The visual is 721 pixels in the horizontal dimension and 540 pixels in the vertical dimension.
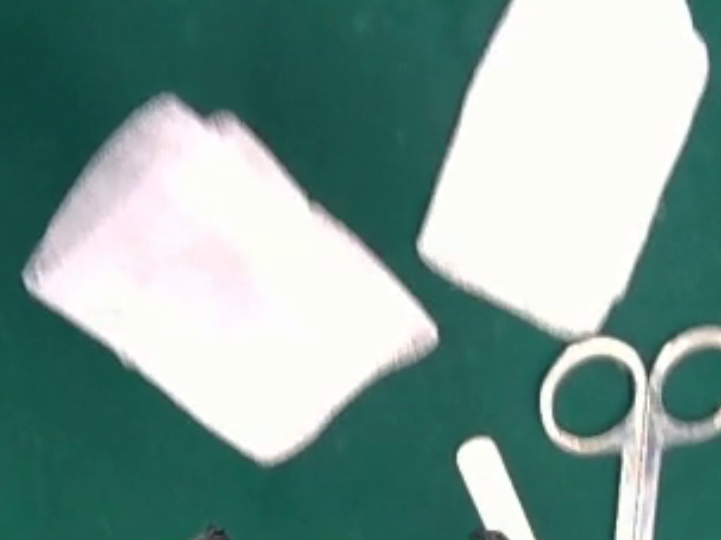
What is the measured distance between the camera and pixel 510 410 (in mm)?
213

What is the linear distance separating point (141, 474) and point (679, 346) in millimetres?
127

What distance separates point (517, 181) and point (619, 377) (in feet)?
0.182

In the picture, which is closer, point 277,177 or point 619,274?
point 277,177

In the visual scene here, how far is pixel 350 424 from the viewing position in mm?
207

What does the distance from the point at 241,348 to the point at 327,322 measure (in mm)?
19

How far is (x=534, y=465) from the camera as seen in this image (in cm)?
21.8

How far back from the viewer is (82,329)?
189mm

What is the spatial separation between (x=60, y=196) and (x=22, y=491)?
0.215 feet

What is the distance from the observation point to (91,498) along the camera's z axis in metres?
0.201

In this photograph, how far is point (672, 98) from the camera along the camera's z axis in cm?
19.5

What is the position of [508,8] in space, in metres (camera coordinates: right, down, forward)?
(0.028, -0.049, 0.184)

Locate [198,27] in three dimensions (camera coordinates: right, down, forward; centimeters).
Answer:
(-2.9, -4.3, 17.5)

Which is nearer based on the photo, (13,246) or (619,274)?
(13,246)

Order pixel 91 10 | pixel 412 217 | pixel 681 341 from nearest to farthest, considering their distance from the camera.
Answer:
pixel 91 10 < pixel 412 217 < pixel 681 341

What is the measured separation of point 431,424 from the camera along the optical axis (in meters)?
0.210

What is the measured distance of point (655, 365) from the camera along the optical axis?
0.707ft

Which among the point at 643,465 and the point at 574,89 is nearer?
the point at 574,89

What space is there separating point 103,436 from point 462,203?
9.0cm

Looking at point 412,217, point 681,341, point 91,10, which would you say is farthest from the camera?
point 681,341

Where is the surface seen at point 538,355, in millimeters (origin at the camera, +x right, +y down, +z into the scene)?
(41, 20, 209)

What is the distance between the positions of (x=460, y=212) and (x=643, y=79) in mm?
46

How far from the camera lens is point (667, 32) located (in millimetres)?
190
